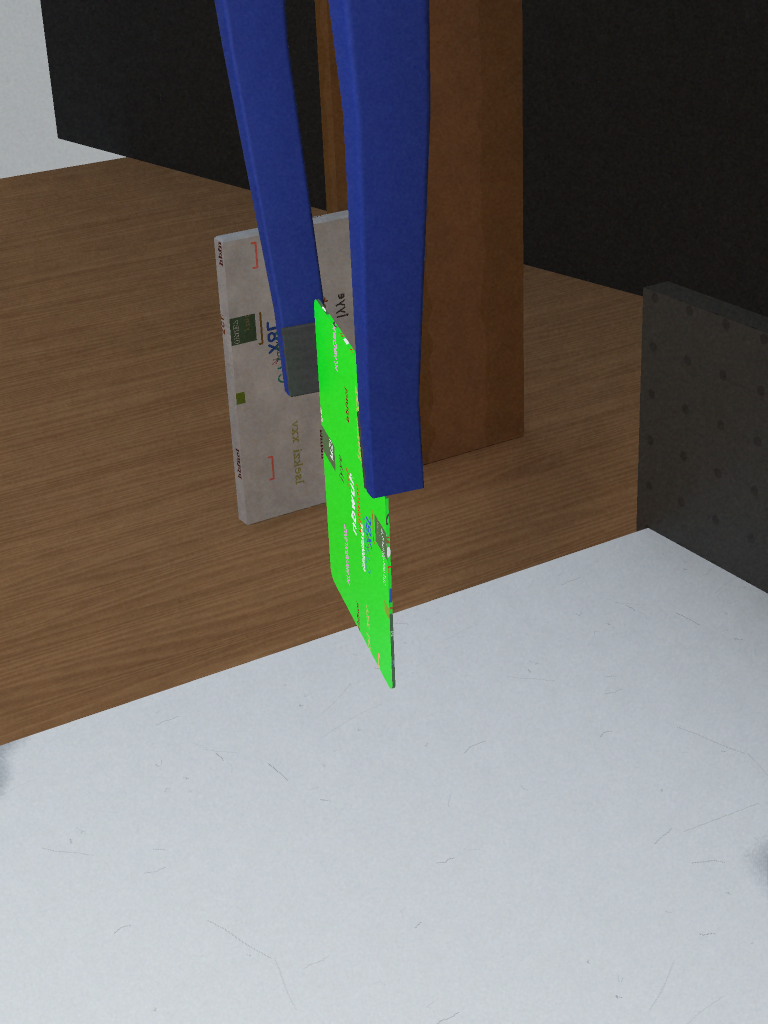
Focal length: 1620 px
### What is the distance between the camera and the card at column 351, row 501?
Roughly 40.7 centimeters.

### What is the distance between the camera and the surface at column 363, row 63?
30.2 centimeters.

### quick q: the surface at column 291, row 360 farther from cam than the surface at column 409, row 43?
yes

